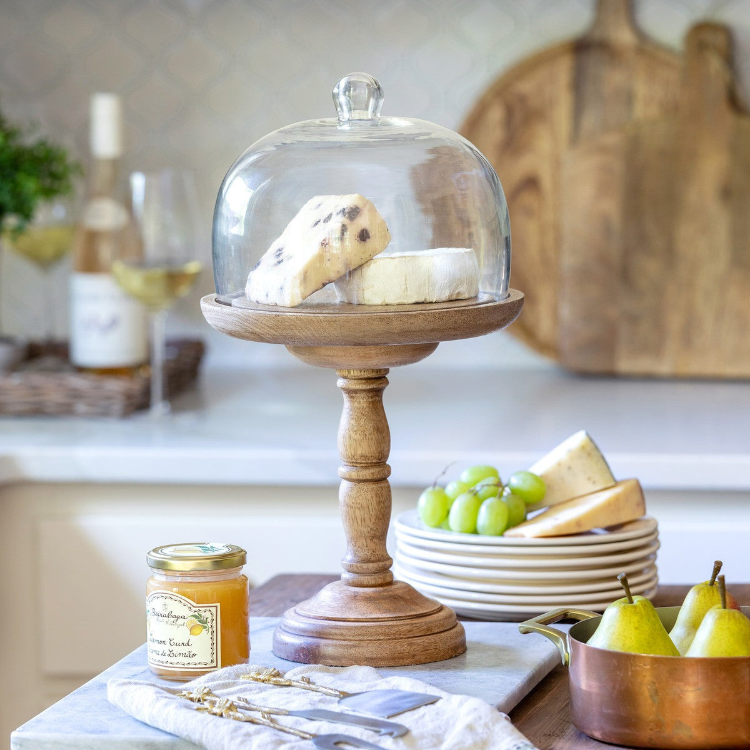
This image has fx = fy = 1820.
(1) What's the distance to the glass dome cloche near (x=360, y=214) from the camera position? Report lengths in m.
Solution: Roughly 1.21 meters.
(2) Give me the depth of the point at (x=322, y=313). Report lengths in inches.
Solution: The point at (x=322, y=313) sits about 46 inches away.
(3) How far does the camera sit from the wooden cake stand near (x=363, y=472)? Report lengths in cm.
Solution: About 126 centimeters.
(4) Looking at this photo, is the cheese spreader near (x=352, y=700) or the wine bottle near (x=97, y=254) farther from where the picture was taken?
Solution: The wine bottle lies farther out.
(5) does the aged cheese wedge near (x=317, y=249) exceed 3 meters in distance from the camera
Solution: Nope.
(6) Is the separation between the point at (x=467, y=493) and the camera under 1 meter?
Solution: Nope.
